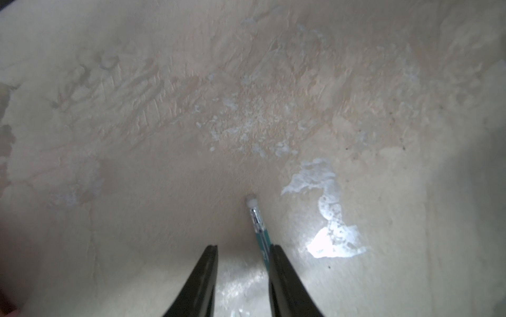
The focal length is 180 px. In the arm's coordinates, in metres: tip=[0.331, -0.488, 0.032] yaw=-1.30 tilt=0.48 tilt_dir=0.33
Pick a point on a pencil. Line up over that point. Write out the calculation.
Pencil: at (258, 222)
Spot straight below the gripper: (247, 250)
Gap right in the picture ≈ 0.006 m
Gap up in the picture ≈ 0.015 m
Picture right, in the arm's axes = (cos(yaw), sin(yaw)) = (cos(-1.30), sin(-1.30)) = (0.267, -0.964)
Picture up, in the arm's axes = (-sin(yaw), cos(yaw)) = (0.964, 0.267)
Move = gap right × picture right + gap up × picture up = 0.006 × (0.267, -0.964) + 0.015 × (0.964, 0.267) = (0.016, -0.002) m
Goal = tip + move = (0.331, -0.488) + (0.016, -0.002) = (0.347, -0.490) m
Length of the move = √(0.016² + (-0.002)²) = 0.016 m
Lined up before moving (within 0.02 m)? 0.016 < 0.02, so yes
